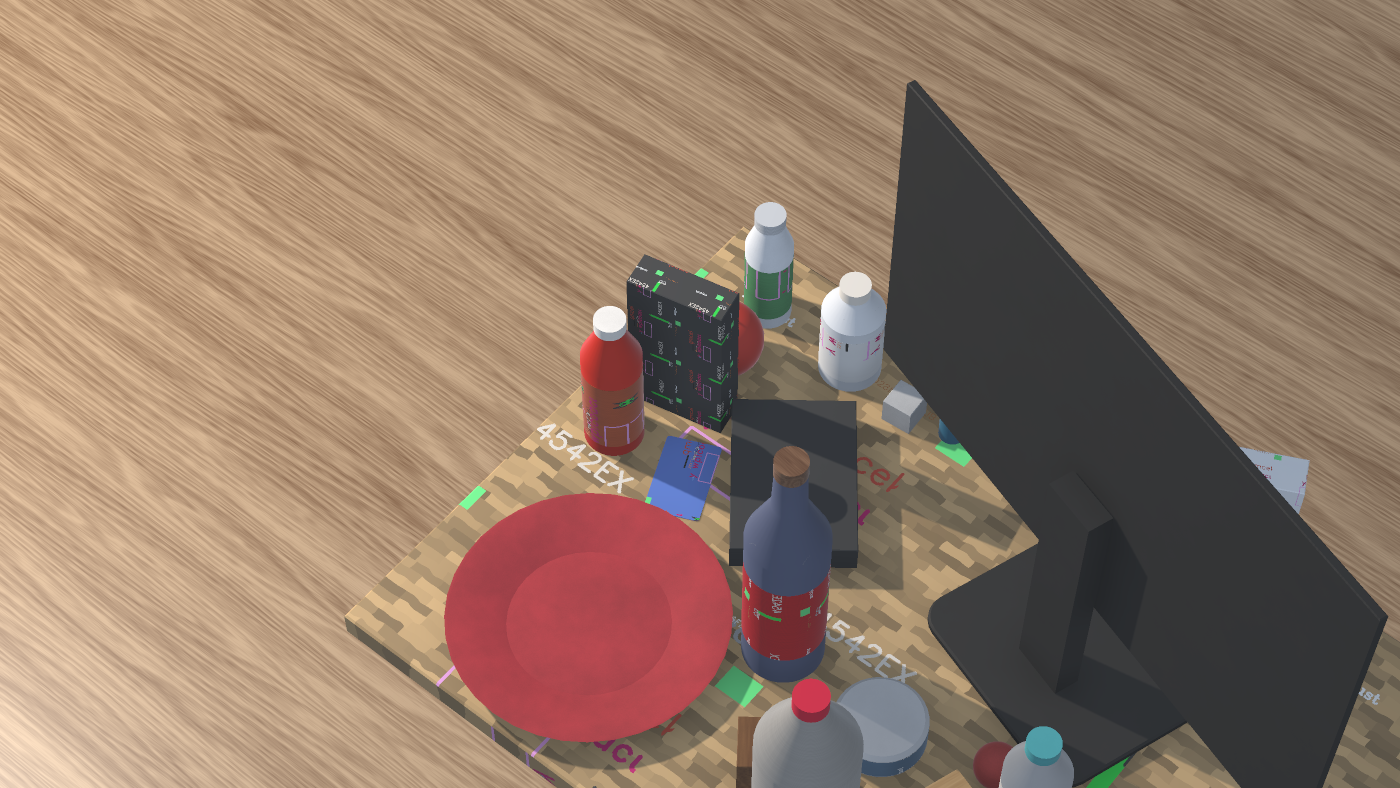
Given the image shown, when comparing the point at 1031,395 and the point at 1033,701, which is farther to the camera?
the point at 1033,701

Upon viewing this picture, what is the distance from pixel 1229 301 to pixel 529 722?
147.2cm

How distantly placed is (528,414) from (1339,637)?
64.43 inches

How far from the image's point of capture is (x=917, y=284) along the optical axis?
2480 millimetres

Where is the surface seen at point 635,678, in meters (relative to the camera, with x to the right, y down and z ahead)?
(-0.058, 0.255, 2.567)

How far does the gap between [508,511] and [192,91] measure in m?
1.404

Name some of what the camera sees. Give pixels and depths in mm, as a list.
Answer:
- monitor (1108,504): 2338 mm
- box (685,341): 2631 mm

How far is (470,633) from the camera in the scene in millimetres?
2583

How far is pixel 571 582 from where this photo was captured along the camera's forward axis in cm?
262.5

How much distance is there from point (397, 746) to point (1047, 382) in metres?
1.229

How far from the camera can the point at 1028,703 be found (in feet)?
8.353

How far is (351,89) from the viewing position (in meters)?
3.878

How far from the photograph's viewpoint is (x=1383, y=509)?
11.453ft

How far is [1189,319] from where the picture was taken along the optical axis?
3.656 m

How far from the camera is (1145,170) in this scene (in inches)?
149.49

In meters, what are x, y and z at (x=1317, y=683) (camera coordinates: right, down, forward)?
(0.464, 0.218, 2.154)

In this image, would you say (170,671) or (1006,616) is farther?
(170,671)

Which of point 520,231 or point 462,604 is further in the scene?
point 520,231
